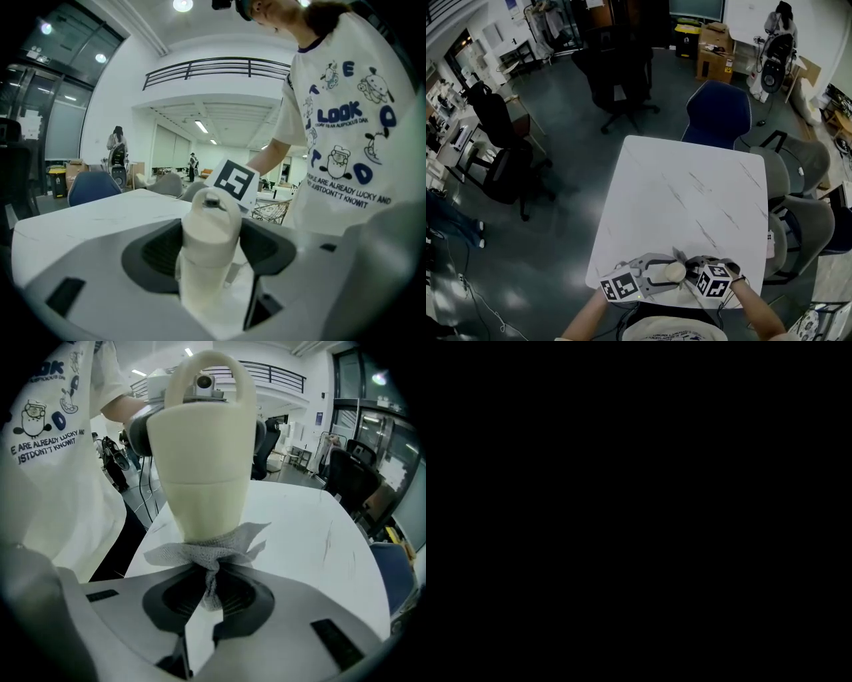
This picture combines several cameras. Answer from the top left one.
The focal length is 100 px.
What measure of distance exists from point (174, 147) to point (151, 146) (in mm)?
1688

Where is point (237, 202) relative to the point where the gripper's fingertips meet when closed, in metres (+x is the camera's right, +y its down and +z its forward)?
(0.034, -0.004, 0.041)

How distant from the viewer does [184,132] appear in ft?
17.279

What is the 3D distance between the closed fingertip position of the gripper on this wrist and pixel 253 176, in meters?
0.085

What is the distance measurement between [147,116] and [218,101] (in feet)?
8.118

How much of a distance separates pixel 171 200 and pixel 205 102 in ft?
9.431

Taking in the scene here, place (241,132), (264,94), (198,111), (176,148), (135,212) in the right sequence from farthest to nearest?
(176,148) > (241,132) > (198,111) > (264,94) > (135,212)

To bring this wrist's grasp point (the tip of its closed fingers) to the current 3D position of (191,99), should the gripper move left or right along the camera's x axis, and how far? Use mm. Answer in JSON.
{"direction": "left", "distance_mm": 493}

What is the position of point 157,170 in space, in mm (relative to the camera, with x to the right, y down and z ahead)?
(-2289, 10, 3962)

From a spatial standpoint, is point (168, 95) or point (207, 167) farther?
point (207, 167)

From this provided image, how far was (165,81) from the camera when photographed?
2038 millimetres

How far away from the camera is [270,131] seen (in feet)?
11.775

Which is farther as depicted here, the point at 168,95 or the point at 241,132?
the point at 241,132

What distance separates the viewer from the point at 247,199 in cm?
14.9

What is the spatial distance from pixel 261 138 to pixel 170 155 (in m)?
4.718

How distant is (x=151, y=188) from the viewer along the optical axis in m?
1.084

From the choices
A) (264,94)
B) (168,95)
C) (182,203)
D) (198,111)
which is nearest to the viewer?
(182,203)

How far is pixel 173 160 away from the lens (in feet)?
16.787

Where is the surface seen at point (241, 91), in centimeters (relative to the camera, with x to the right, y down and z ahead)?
(61.2, -156.9, 165.7)

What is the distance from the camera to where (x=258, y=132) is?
12.126 ft

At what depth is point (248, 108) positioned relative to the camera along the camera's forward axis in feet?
8.143

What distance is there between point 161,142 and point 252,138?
4.250 meters

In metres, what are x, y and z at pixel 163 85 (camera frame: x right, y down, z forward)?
(-1.273, -2.265, 2.037)

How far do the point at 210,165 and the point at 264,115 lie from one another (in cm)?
374.3

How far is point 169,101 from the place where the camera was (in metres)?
2.114

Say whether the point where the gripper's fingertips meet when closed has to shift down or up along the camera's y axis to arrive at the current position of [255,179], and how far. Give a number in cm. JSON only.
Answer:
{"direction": "up", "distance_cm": 3.9}

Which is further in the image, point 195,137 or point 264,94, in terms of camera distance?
point 195,137
